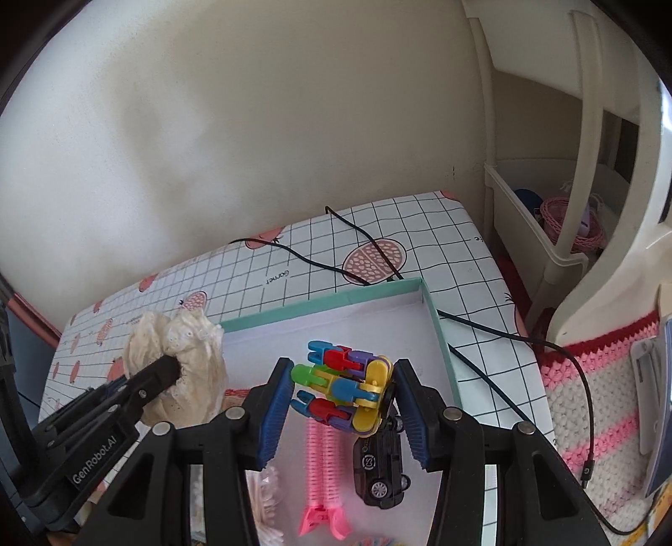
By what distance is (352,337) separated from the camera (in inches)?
8.59

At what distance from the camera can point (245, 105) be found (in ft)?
0.888

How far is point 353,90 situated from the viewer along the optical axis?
26.3 centimetres

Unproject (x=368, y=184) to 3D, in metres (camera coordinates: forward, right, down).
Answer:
(0.381, 0.045, -0.177)

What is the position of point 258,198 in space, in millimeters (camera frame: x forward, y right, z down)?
(398, -138, -165)

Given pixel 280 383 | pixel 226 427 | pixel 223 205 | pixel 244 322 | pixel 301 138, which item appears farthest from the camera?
pixel 223 205

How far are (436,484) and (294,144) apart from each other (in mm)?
422

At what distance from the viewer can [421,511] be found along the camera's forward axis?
0.401ft

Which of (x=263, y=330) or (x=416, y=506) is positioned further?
(x=263, y=330)

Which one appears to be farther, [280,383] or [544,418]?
[544,418]

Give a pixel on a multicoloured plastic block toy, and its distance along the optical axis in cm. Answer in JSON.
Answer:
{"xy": [345, 384], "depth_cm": 9.7}

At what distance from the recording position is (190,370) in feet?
0.429

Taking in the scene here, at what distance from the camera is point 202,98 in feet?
0.813

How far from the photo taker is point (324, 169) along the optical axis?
0.362 meters

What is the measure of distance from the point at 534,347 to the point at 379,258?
180 millimetres

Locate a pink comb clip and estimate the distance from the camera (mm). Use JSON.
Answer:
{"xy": [316, 464], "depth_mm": 143}

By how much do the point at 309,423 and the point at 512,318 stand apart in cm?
18.4

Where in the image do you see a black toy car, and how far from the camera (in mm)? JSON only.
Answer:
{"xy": [380, 465], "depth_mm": 126}

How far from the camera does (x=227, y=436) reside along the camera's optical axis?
0.062m

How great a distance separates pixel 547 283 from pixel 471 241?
104 mm
